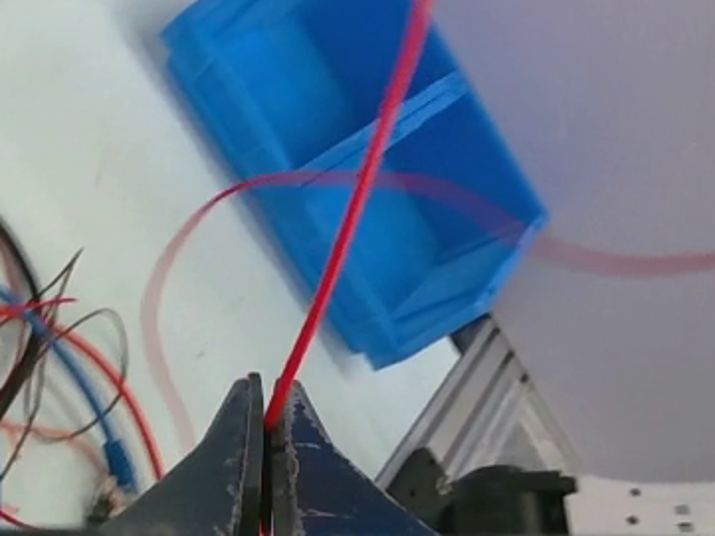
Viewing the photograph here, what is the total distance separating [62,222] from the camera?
47.2 cm

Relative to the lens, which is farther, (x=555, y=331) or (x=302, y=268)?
(x=555, y=331)

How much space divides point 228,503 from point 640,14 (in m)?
0.662

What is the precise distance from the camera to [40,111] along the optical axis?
0.491 metres

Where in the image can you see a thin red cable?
(365, 182)

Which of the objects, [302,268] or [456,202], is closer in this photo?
[302,268]

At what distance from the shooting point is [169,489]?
8.9cm

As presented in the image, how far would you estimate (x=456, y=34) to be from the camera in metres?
0.724

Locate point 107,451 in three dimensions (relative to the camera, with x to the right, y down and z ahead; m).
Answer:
(-0.139, 0.103, 0.415)

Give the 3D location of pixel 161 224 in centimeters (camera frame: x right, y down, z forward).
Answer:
(-13.8, -3.1, 53.4)

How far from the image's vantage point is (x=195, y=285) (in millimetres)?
535

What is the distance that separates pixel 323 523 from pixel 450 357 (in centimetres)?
67.8

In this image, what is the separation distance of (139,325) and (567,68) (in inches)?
17.21

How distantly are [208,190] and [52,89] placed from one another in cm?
13.4

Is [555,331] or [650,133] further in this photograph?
[555,331]

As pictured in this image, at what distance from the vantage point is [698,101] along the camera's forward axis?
666 mm

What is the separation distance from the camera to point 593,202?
2.419 feet

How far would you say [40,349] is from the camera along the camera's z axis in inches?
15.93
